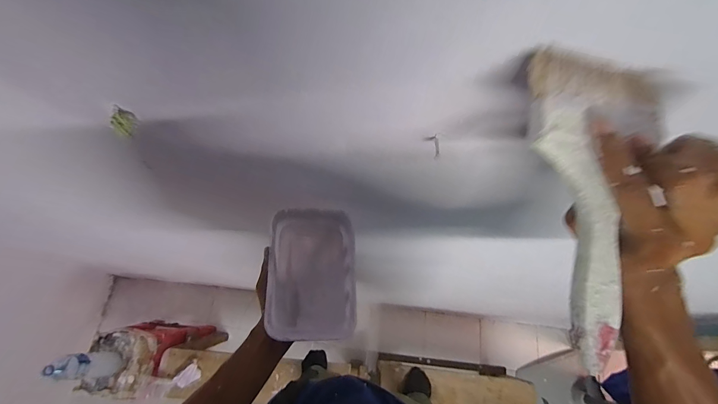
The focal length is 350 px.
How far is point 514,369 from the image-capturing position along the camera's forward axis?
5.686 feet

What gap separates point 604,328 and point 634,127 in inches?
5.11

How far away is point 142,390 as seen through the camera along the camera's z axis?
1300 millimetres

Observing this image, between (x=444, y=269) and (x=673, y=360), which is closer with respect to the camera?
(x=673, y=360)

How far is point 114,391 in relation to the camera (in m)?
1.273

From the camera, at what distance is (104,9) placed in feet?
1.317

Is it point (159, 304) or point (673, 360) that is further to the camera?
point (159, 304)

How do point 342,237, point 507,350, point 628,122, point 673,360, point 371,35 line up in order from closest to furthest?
point 628,122
point 673,360
point 342,237
point 371,35
point 507,350

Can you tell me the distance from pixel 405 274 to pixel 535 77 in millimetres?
1613

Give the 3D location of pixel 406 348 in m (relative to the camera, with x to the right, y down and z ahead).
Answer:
(0.249, 0.762, 1.802)

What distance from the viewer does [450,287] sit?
5.868ft

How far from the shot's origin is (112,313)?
5.608 feet

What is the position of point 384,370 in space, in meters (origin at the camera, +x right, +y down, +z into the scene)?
(0.099, 0.658, 1.354)

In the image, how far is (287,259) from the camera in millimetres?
501

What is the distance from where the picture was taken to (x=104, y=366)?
130.6 cm

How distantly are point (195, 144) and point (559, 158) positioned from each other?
652 mm

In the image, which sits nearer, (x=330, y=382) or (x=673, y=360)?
(x=673, y=360)

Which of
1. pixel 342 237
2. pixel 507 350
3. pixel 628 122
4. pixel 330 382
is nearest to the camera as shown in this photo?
pixel 628 122

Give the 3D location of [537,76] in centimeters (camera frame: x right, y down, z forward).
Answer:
(11.7, -8.2, 22.8)

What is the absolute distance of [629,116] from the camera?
22.7 cm

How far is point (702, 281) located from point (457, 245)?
0.890 m

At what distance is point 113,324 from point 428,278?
5.226 ft

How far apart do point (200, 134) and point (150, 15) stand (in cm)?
24.2
